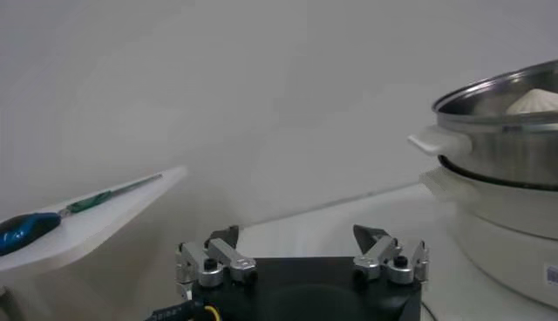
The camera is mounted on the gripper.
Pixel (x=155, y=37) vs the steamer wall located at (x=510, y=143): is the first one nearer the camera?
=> no
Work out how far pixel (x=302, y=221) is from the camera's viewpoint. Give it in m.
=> 0.667 m
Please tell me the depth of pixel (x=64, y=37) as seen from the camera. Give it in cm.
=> 61.8 cm
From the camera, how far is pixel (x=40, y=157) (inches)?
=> 27.7 in
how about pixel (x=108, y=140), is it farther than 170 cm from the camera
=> no
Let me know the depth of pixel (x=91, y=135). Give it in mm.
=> 680 mm
